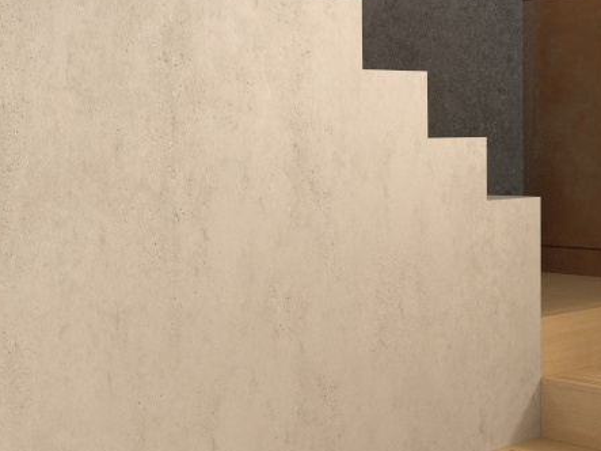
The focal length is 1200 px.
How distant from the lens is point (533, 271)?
3.65 m

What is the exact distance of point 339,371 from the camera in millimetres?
3109

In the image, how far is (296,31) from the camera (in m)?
2.95

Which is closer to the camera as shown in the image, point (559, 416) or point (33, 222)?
point (33, 222)

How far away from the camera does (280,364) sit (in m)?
2.96

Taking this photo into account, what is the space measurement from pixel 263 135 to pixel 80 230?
563mm

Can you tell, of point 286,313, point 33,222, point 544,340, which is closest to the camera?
point 33,222

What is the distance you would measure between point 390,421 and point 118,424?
88cm

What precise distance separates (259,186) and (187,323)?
1.25ft

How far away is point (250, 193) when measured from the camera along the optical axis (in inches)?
113

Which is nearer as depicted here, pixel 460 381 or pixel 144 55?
pixel 144 55

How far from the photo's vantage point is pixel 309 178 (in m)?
3.01

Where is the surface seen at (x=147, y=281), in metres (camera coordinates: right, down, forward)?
(-0.34, 0.13, 2.68)

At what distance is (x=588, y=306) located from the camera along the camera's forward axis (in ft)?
12.9

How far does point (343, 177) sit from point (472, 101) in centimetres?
172

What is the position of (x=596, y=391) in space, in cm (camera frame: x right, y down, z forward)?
(84, 48, 356)

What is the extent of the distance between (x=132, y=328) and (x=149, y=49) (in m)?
0.62

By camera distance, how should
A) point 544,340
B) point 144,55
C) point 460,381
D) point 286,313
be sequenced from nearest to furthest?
point 144,55, point 286,313, point 460,381, point 544,340

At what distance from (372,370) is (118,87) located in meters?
1.07

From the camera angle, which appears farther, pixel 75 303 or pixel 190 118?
pixel 190 118

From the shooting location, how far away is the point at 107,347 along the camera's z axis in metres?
2.61

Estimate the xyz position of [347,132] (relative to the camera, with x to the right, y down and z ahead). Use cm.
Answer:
(12, -24, 309)

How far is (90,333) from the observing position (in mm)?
2577
